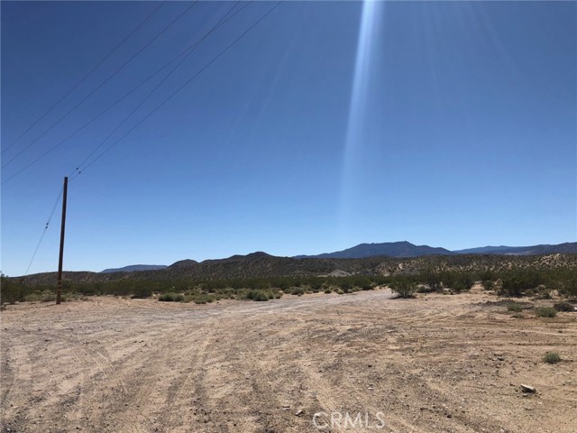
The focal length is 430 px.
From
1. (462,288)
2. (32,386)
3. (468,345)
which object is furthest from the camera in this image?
(462,288)

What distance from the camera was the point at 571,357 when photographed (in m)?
9.73

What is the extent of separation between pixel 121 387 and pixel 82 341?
6623 millimetres

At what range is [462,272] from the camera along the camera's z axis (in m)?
45.1

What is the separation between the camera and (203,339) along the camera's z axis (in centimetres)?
1382

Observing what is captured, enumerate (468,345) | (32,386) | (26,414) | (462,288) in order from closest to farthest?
(26,414)
(32,386)
(468,345)
(462,288)

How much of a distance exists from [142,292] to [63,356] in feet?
98.8

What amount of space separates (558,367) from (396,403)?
442cm

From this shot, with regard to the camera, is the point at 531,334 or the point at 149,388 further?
the point at 531,334

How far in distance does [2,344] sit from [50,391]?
7.19 meters

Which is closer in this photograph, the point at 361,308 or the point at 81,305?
the point at 361,308

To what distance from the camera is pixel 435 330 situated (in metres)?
14.3

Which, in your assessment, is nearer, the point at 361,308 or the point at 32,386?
the point at 32,386

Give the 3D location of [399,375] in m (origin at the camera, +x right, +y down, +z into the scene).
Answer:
(2.25, 3.22, 8.70)

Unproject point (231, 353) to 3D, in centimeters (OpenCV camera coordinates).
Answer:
(-153, 364, 1146)

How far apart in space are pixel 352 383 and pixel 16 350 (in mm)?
10308

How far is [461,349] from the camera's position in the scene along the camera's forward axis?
11.0 m

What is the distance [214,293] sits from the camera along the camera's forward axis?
141 ft

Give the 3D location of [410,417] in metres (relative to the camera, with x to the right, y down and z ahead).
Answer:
(1.81, 2.97, 6.37)

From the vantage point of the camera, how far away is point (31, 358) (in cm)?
1143

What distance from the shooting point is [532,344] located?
1141 centimetres

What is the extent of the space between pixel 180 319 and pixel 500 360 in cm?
1437

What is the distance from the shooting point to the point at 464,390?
7590 mm
